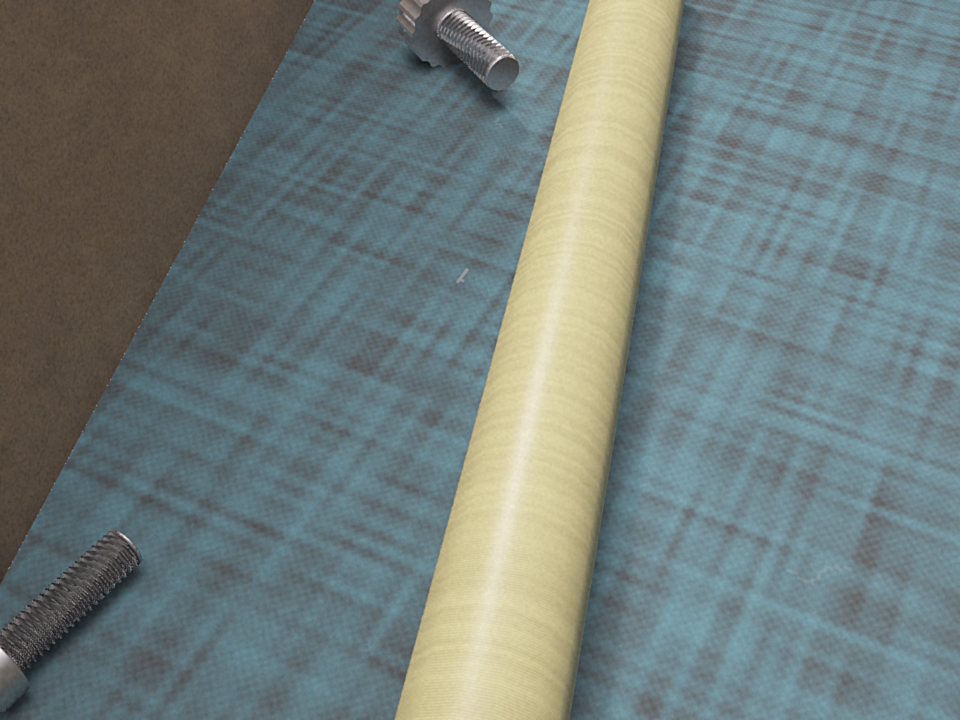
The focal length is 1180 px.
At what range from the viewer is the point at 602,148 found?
247 millimetres

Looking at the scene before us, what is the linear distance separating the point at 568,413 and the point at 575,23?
0.17 meters

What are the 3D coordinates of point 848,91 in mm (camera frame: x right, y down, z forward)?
(97, -70, 308)

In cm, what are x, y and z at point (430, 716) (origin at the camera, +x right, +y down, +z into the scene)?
(-0.7, 4.8, 16.0)

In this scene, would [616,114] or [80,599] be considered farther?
[616,114]

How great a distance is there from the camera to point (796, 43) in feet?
1.06

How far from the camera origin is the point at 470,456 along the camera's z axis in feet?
0.65

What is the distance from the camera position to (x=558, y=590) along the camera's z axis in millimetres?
175

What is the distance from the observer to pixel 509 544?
0.18m

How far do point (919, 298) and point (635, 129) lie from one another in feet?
0.23

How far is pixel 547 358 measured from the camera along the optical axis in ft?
0.67

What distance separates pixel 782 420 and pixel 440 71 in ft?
0.46

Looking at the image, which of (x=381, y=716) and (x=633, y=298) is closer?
(x=381, y=716)

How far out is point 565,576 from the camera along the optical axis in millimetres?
178

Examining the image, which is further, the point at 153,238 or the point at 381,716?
the point at 153,238

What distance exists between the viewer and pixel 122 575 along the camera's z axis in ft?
0.65

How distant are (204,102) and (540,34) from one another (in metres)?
0.10
